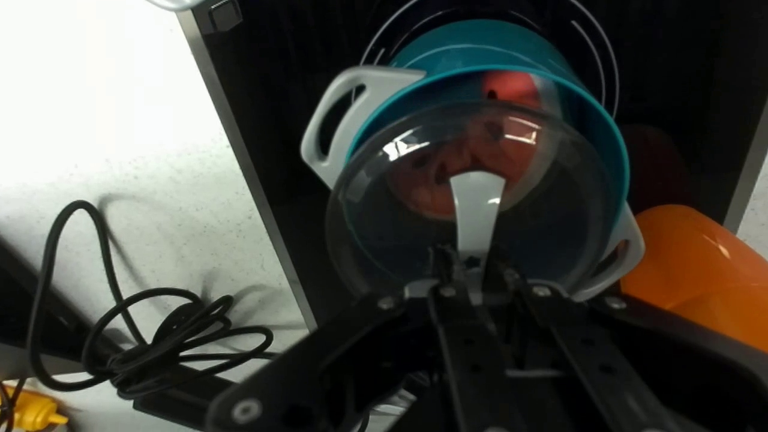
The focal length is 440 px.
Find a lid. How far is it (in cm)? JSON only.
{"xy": [478, 174], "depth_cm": 14.9}
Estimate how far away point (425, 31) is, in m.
0.22
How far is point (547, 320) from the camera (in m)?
0.11
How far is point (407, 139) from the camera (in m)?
0.15
